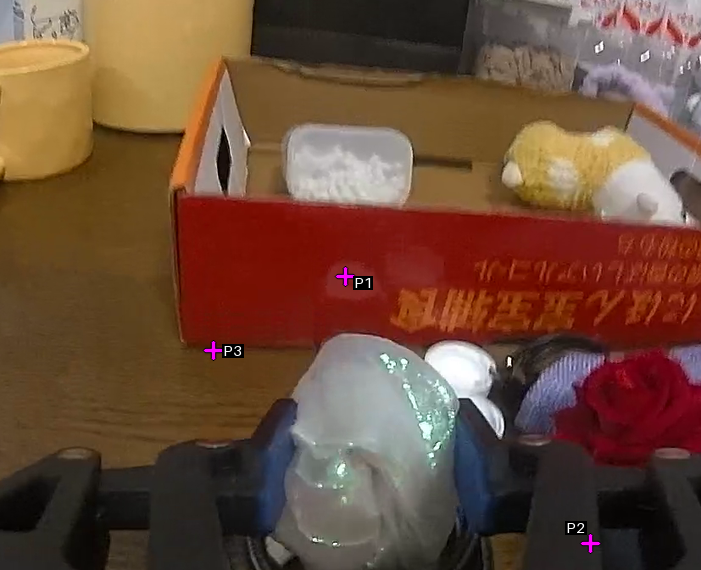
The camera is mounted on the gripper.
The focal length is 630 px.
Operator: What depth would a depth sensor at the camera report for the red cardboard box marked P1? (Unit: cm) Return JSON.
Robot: {"result_cm": 24.5}
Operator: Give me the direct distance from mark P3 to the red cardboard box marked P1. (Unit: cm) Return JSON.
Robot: {"result_cm": 6.5}
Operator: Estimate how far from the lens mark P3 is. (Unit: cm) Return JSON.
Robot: {"result_cm": 26.0}
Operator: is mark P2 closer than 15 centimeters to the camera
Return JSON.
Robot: {"result": true}
